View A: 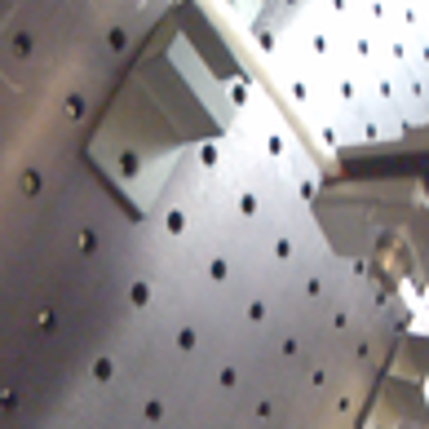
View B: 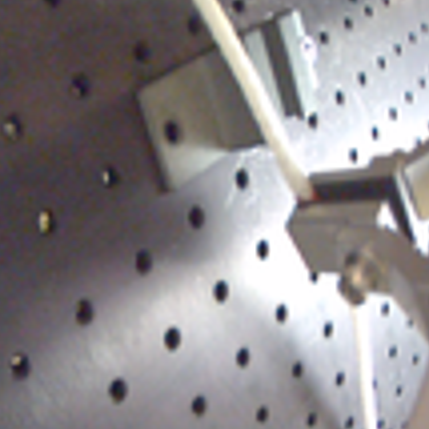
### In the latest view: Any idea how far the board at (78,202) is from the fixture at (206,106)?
I'd say 54 millimetres.

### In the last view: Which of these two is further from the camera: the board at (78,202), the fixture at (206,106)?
I'd go with the fixture.

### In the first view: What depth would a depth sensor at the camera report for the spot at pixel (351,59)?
Approximately 229 millimetres.

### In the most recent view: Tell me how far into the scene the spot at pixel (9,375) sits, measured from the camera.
Approximately 115 millimetres.

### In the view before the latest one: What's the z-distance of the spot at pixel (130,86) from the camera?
Maybe 158 millimetres.

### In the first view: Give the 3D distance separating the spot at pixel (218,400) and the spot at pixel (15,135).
Approximately 110 millimetres.

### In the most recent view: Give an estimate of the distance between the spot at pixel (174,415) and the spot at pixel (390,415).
Somewhere around 163 millimetres.

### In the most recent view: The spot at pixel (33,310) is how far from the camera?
It's roughly 120 millimetres from the lens.

